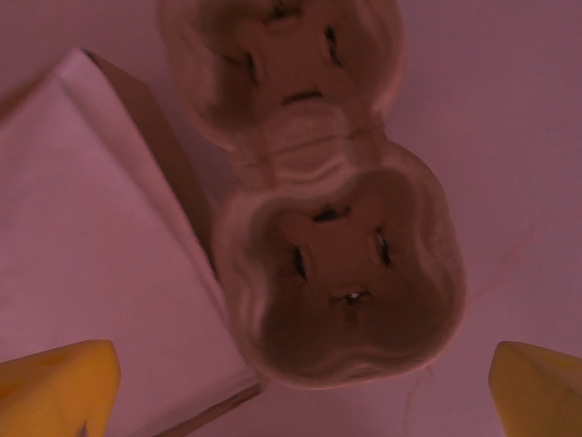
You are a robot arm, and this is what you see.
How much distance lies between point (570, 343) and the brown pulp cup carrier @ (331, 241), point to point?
about 15.1 centimetres
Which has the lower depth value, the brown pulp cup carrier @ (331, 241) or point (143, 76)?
the brown pulp cup carrier @ (331, 241)
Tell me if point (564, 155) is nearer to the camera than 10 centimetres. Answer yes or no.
no
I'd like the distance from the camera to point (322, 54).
about 20.9 centimetres
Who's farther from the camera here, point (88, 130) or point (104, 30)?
point (104, 30)
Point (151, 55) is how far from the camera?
about 26.7 centimetres
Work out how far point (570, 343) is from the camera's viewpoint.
about 22.1 centimetres
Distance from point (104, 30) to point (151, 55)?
about 4.2 centimetres
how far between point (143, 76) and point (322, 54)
about 13.2 centimetres
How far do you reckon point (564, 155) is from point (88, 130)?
about 27.4 centimetres
